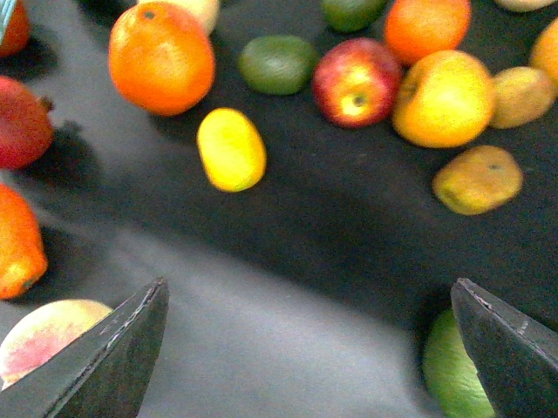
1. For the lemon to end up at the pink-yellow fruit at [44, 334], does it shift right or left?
left
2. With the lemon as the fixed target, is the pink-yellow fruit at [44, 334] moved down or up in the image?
up
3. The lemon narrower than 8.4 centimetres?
yes
